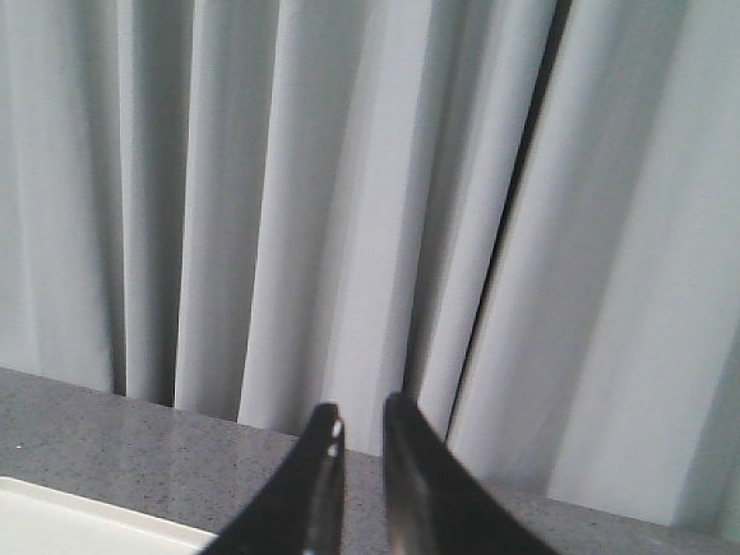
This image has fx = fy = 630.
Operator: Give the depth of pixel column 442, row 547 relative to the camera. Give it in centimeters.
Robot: About 6.8 cm from the camera.
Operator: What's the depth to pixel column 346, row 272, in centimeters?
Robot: The depth is 68.2 cm.
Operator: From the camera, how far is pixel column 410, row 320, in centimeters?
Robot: Roughly 67.7 cm from the viewpoint.
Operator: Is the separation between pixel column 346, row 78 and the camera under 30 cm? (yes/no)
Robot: No.
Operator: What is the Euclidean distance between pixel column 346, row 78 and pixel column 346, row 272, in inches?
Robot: 8.0 in
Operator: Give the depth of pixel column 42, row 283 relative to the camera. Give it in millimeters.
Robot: Depth: 738 mm.
